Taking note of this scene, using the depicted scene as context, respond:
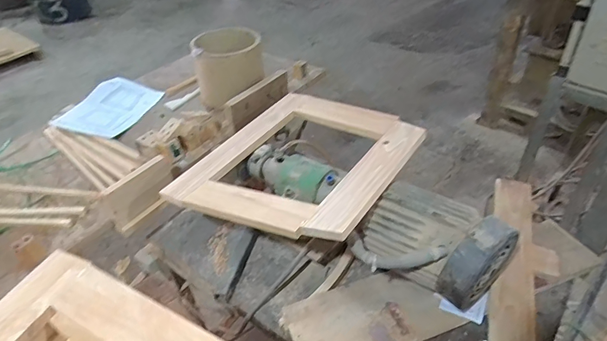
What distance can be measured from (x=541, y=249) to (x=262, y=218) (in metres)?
0.625

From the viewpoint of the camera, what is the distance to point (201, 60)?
1.249m

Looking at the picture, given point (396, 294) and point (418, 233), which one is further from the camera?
point (396, 294)

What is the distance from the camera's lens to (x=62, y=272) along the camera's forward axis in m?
0.619

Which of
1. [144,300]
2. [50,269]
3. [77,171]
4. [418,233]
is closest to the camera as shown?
[144,300]

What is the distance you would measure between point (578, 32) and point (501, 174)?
1.328 m

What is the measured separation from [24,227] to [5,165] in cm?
30.0

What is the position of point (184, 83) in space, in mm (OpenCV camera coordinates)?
(-389, -285, 1359)

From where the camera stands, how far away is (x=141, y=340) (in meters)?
0.520

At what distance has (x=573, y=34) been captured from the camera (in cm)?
108.5

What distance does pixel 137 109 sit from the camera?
134.6 centimetres

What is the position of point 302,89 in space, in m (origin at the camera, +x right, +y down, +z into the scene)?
(-0.005, -0.276, 1.405)

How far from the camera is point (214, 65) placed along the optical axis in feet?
4.122

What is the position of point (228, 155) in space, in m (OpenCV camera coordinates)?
(-0.174, -0.035, 0.963)

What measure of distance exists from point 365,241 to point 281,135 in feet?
2.251

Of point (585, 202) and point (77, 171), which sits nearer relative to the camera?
point (77, 171)

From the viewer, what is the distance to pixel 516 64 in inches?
93.61

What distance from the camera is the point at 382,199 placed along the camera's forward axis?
78.5cm

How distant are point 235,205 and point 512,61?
2094 mm

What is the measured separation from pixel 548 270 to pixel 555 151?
5.706 feet

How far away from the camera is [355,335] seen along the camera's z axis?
0.787 meters

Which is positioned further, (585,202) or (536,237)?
(585,202)

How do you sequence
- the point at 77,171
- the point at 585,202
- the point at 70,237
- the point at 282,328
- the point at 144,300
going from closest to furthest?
1. the point at 144,300
2. the point at 282,328
3. the point at 70,237
4. the point at 77,171
5. the point at 585,202
